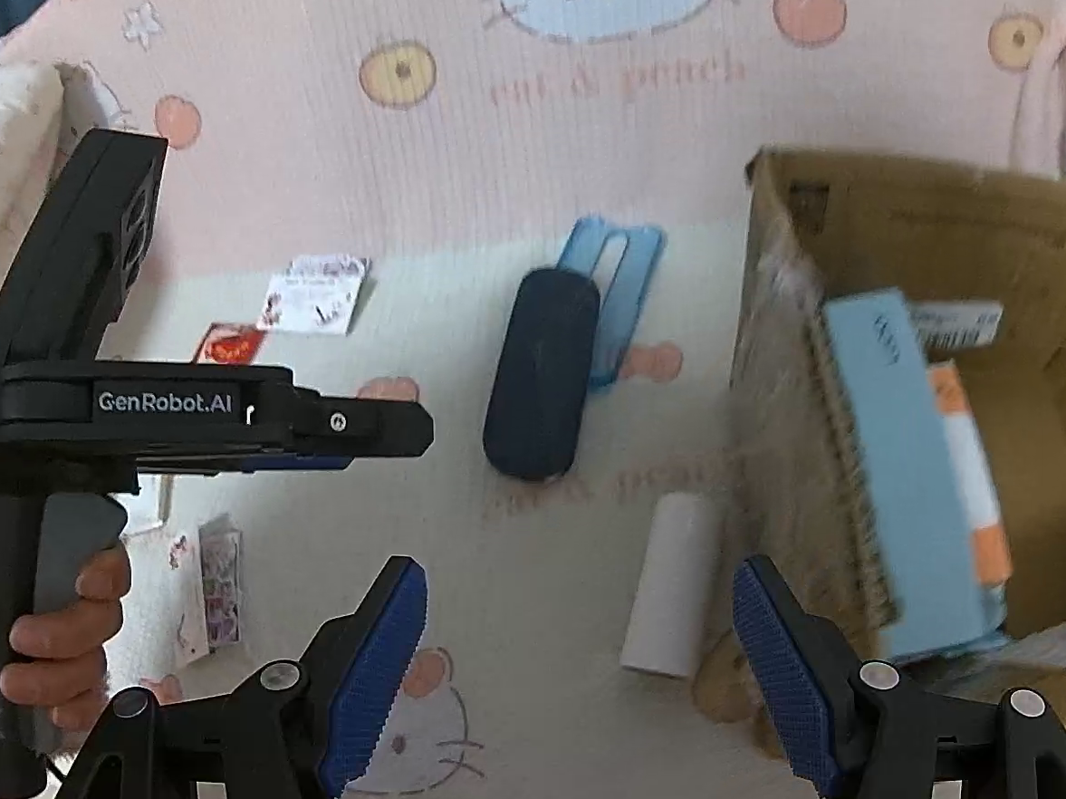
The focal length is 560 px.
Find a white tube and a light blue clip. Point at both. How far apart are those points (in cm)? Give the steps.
White tube: at (681, 558), depth ≈ 27.3 cm
Light blue clip: at (626, 304), depth ≈ 40.8 cm
Offset across the image ≈ 15.6 cm
Depth offset = 40.8 − 27.3 = 13.5 cm
Total distance = √(offset across the image² + depth offset²) = √(15.6² + 13.5²) = 20.6 cm
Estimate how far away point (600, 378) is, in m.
0.378
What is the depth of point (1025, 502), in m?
0.283
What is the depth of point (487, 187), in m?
0.446
